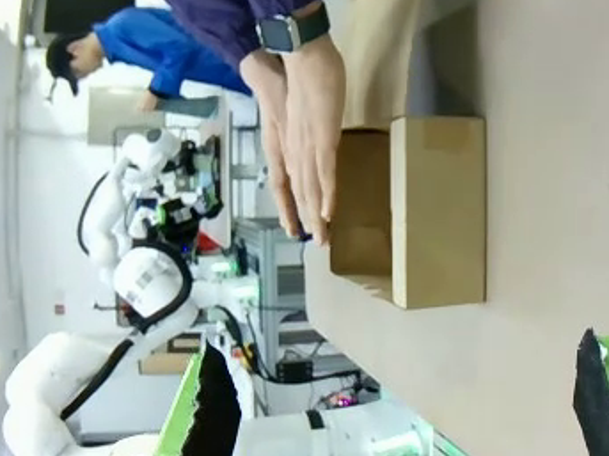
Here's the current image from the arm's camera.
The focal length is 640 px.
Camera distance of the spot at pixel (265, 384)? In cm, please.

275.2 centimetres.

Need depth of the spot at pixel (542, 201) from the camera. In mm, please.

512 millimetres.

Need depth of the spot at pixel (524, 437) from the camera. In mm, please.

551 millimetres.

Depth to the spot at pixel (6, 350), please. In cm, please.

510.8 centimetres.

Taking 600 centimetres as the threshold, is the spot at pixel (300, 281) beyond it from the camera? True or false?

False.

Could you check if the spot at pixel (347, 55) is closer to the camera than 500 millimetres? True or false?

False.

